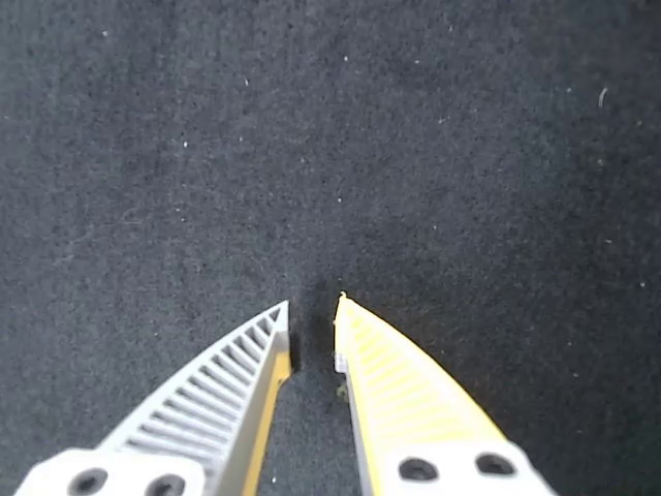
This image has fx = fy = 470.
Operator: Along the viewing direction, how far away is the surface at (163, 195)? Tell me briefly.
Robot: Its depth is about 5.1 inches.
Operator: Could you work out the distance between the surface at (513, 17) and the surface at (318, 434)? Tell me briefly.
Robot: ~4.6 inches
Operator: What's the camera's distance to the surface at (182, 156)? Tell me briefly.
Robot: Roughly 5.0 inches from the viewpoint.
Operator: Camera-to-surface at (433, 329) range? Tell me briefly.
Robot: Around 4.8 inches.
Operator: what depth is the surface at (190, 181) at
Tell me briefly.
Robot: About 5.0 inches from the camera.
Operator: Give me the depth of the surface at (318, 434). Tell me briefly.
Robot: The camera is 5.0 inches from the surface at (318, 434).
